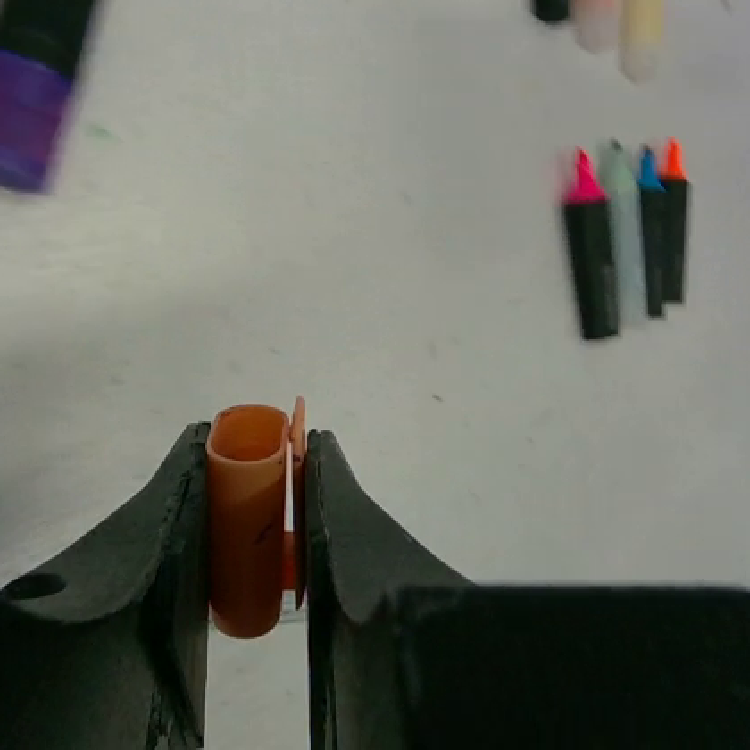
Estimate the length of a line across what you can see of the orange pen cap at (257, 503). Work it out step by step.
Actual size ≈ 4.2 cm
Endpoints: (255, 403), (260, 635)
Size in pixels = √((260 − 255)² + (635 − 403)²) = 232 px
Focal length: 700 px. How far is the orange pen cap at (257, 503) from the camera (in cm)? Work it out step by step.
Depth = focal length × actual size / size in pixels = 700 × 4.2 / 232 = 12.7 cm
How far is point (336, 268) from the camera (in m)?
0.269
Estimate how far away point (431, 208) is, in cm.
30.4
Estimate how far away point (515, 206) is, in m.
0.341
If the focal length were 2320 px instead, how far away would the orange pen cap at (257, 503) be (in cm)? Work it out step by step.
Depth = focal length × actual size / size in pixels = 2320 × 4.2 / 232 = 42.0 cm
